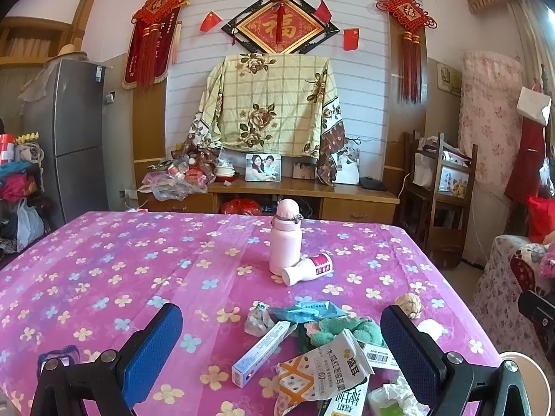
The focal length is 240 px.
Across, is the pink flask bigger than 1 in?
Yep.
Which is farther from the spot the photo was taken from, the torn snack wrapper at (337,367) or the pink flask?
The pink flask.
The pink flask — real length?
5.8 in.
